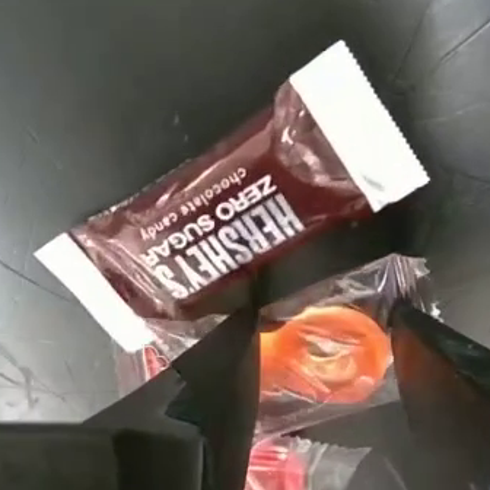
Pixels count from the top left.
Operator: To get to the brown mini bar located at (229, 245) in this view, which way must the orange-pink sweet located at (320, 346) slide, left or right?
Robot: left
Operator: Which direction in the image, down or up, should the orange-pink sweet located at (320, 346) be moved toward the brown mini bar located at (229, 245)?
Robot: up
